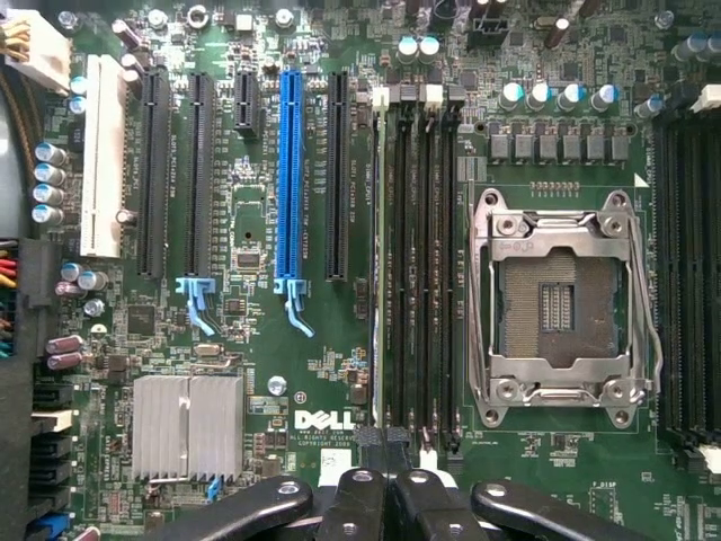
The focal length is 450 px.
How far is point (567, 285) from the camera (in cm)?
19.4
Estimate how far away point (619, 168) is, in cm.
19.7
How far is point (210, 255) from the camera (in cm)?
19.9
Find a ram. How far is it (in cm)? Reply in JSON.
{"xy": [381, 258], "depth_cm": 19.6}
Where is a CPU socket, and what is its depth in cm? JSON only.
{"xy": [560, 307], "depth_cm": 19.4}
